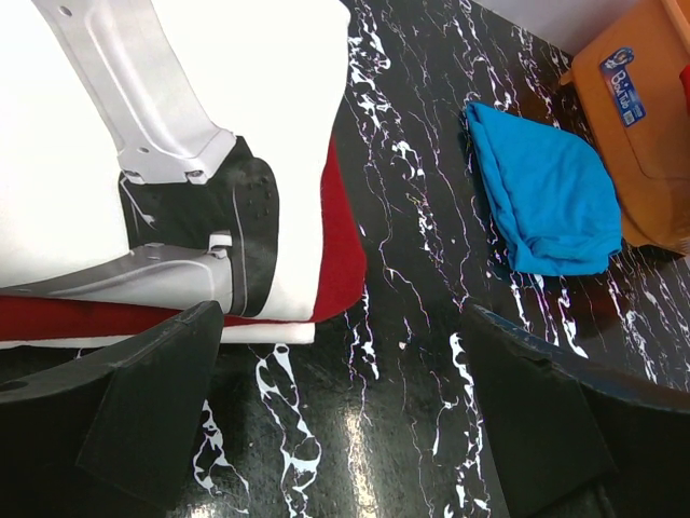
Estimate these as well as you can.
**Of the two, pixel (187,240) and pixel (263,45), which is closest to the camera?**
pixel (187,240)

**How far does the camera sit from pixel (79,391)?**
approximately 7.2 centimetres

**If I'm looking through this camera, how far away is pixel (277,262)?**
approximately 17.4 centimetres

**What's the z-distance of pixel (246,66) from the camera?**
approximately 19.3 centimetres

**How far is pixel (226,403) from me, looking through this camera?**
approximately 23.7 centimetres

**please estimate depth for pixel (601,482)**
approximately 7.0 centimetres

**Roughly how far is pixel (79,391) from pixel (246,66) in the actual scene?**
approximately 16.5 centimetres

